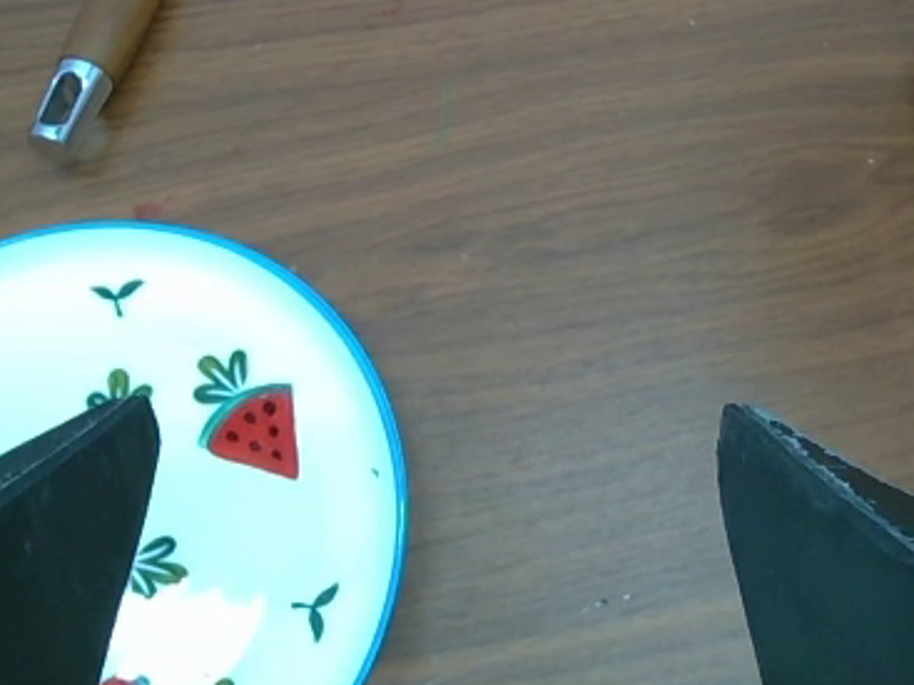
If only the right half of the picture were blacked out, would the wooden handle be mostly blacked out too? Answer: no
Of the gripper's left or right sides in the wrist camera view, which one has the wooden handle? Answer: left
